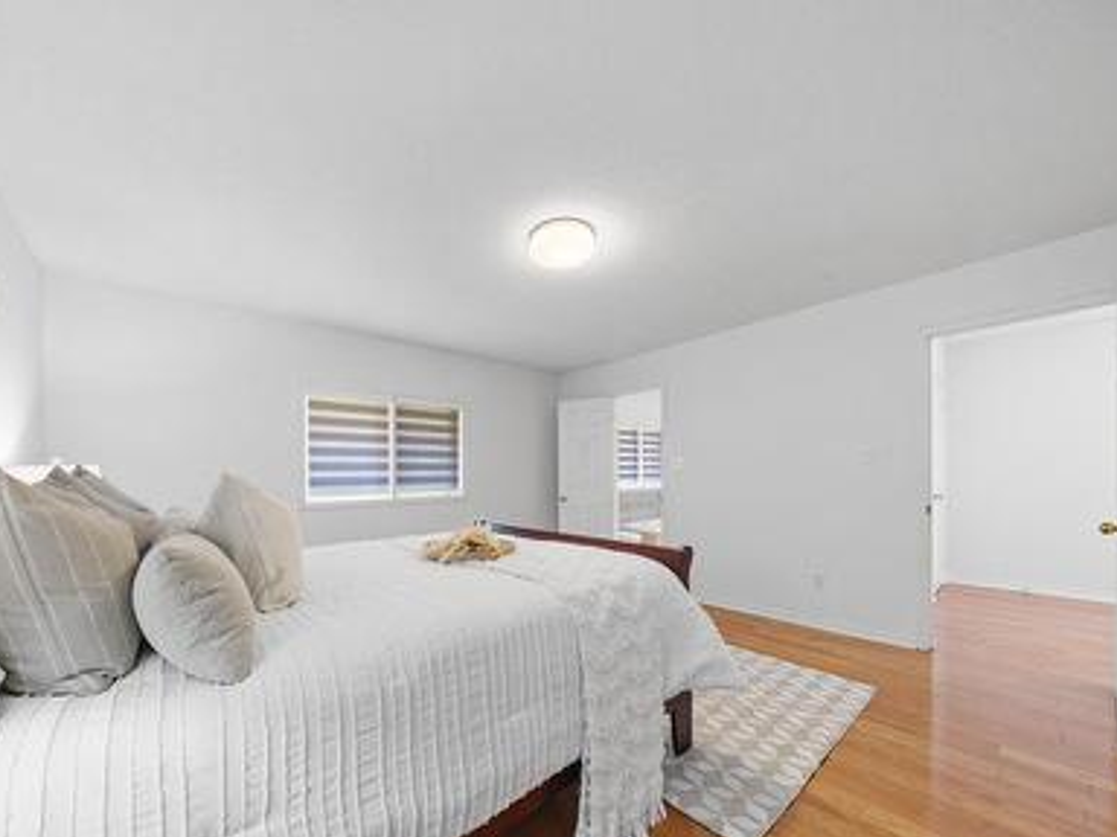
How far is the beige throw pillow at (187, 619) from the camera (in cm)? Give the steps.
Edge pixels: (196, 534), (196, 680)
Actual span ≈ 30.0 cm
Apparent span = 680 - 534 = 146 px
Focal length ≈ 480 px
Distance = focal length × actual span / apparent span = 480 × 30.0 / 146 = 98.6 cm
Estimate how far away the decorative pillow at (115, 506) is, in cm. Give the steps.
Edge pixels: (54, 466), (155, 542)
Actual span ≈ 34.4 cm
Apparent span = √((155 - 54)² + (542 - 466)²) = 126 px
Distance = focal length × actual span / apparent span = 480 × 34.4 / 126 = 131.0 cm
